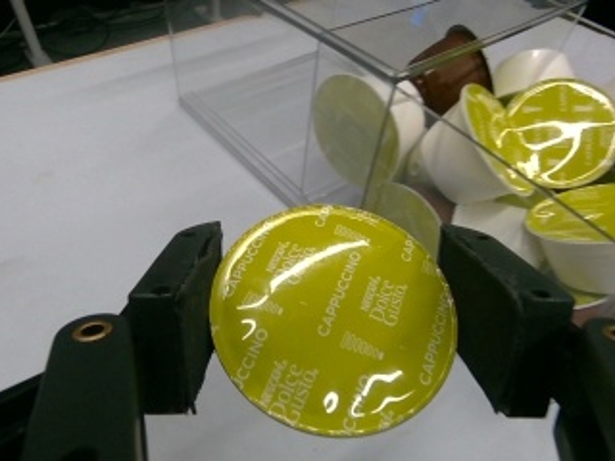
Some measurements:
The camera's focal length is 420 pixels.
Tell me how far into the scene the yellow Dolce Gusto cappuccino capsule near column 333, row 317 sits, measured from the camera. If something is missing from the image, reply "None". Approximately 8.9 centimetres
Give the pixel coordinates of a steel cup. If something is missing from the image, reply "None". None
